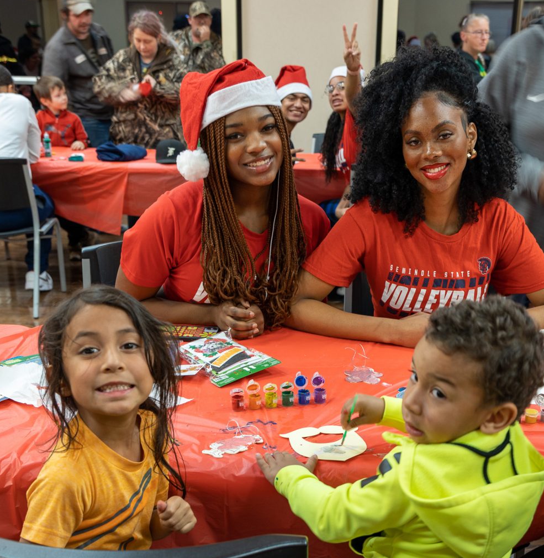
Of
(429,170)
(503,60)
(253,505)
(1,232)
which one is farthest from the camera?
(1,232)

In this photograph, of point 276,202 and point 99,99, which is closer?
point 276,202

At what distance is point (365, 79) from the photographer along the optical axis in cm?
203

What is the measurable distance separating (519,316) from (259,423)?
62cm

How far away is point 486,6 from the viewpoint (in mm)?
7737

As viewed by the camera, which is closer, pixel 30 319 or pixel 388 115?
pixel 388 115

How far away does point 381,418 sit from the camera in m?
1.29

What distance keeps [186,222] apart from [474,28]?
5216mm

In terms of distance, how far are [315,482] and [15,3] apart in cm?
848

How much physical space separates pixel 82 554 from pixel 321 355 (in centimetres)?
97

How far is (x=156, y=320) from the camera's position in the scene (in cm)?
131

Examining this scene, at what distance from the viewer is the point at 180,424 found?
136 centimetres

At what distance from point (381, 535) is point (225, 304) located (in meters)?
0.88

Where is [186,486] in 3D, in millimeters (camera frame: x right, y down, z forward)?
(-170, 416, 1224)

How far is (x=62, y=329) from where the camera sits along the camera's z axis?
48.0 inches

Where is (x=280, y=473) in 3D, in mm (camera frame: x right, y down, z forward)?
(16, 366, 1151)

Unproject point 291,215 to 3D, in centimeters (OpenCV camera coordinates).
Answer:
(6, -20, 195)

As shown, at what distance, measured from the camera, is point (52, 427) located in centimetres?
133

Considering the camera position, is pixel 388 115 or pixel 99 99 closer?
pixel 388 115

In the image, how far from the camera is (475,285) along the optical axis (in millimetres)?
1835

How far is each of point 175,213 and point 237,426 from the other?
2.56 feet

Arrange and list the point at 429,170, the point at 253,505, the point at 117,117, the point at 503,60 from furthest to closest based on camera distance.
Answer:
the point at 117,117
the point at 503,60
the point at 429,170
the point at 253,505

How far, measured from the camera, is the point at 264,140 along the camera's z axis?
188 cm
